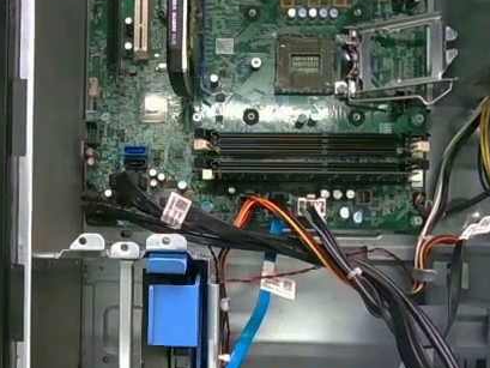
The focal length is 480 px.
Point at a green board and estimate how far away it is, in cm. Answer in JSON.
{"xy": [243, 22], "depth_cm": 34.4}
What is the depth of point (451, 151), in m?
0.330
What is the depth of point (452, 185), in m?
0.344
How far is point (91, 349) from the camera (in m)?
0.361
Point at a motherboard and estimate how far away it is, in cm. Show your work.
Position in the image: (235, 72)
Endpoints: (87, 88), (424, 97)
Apparent size = √((424 - 87)² + (97 - 88)²) = 337 px
Physical size ≈ 23.5 cm
Depth = focal length × physical size / apparent size = 480 × 23.5 / 337 = 33.5 cm
